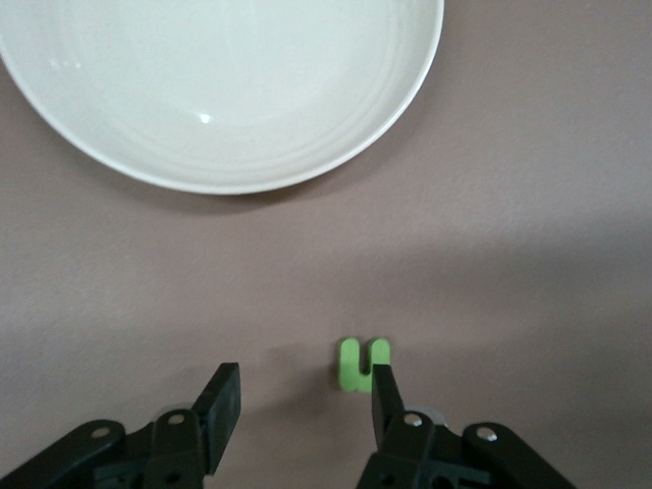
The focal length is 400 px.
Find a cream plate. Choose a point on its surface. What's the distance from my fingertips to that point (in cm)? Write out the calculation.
Where the fingertips would meet: at (304, 398), depth ≈ 16.4 cm
Cream plate: at (220, 92), depth ≈ 19.0 cm
Ahead = object depth - fingertip depth = 19.0 - 16.4 = 2.6 cm
Right of the fingertips ≈ -4.2 cm
Down from the fingertips ≈ -13.8 cm
Total distance = sqrt(ahead^2 + right^2 + down^2) = sqrt(2.6^2 + (-4.2)^2 + (-13.8)^2) = 14.7 cm
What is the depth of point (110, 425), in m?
0.109
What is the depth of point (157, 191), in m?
0.187
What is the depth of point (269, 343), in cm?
18.6
